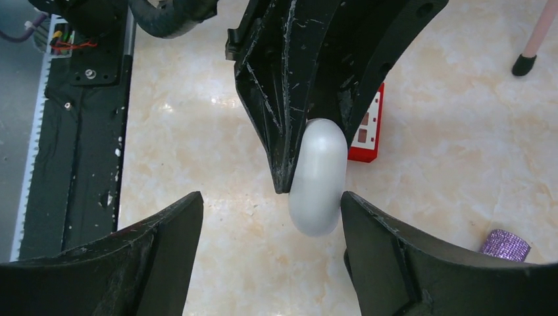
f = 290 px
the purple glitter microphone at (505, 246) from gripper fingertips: 29.7cm.
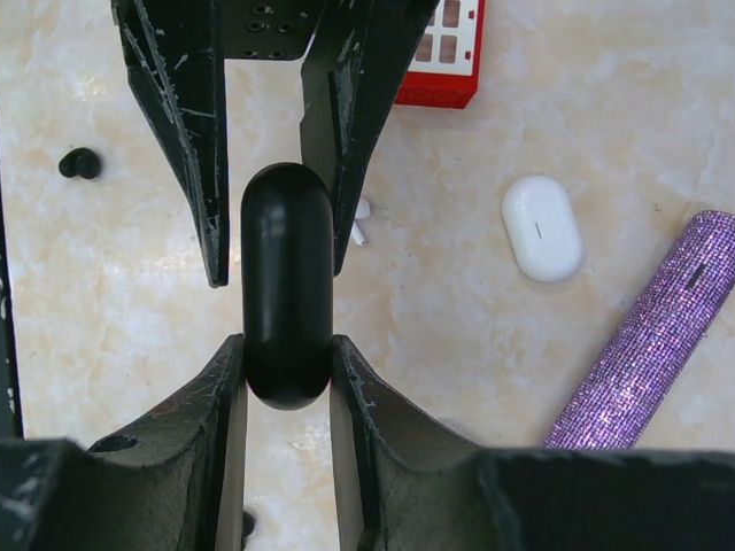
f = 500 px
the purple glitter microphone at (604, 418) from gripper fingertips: 22.7cm.
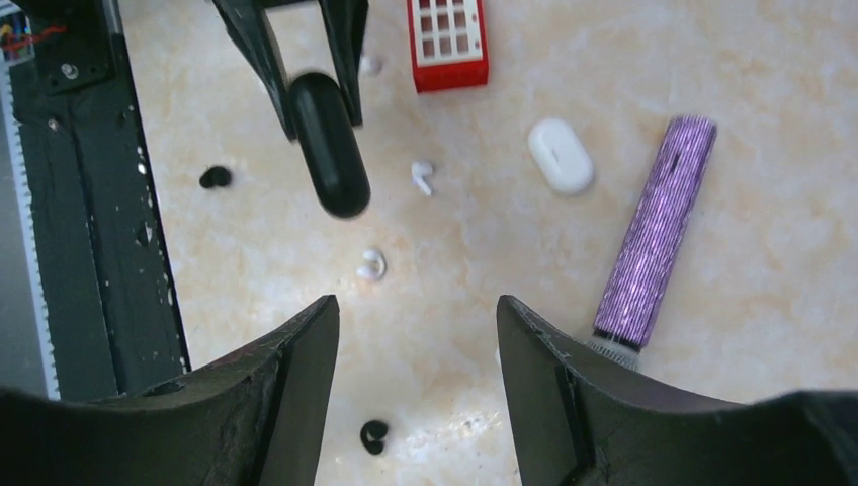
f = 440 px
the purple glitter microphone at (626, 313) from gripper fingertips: 22.6cm.
